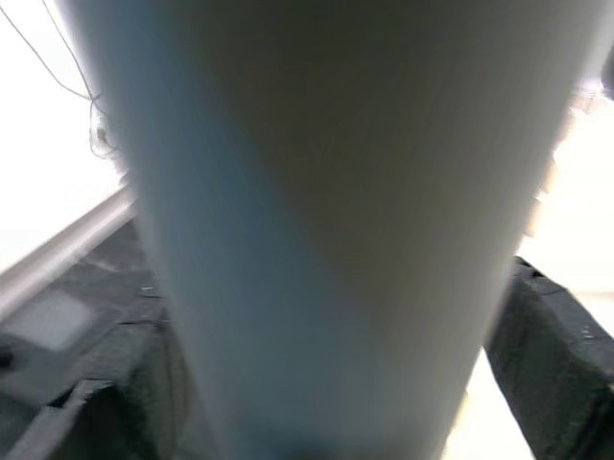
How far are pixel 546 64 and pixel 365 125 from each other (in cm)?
2.2

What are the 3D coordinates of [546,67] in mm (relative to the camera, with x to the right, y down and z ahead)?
(26, -17, 42)

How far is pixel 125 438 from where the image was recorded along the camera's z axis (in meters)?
0.06

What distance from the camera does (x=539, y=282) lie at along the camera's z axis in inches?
3.02

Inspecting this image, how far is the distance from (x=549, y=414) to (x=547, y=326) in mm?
16

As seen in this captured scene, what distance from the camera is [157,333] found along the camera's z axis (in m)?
0.07

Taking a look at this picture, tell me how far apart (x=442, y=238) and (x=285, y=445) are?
0.04 m

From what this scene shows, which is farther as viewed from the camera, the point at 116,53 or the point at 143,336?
the point at 143,336

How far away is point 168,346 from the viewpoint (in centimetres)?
6.8

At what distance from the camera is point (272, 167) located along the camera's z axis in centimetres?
4.1

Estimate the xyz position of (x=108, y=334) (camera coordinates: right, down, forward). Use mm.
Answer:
(-37, 21, 72)

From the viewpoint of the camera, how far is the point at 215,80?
0.04m

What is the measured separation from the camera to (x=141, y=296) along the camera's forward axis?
0.08 meters

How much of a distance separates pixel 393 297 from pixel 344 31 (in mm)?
32

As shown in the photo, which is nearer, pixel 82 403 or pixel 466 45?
pixel 466 45

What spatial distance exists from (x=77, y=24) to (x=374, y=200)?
37mm

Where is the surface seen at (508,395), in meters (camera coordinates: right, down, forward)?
(0.042, 0.035, 0.079)

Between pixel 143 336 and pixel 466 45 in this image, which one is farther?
pixel 143 336

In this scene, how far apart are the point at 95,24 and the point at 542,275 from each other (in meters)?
0.09

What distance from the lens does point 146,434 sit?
0.07 metres

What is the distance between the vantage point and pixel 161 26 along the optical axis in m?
0.04
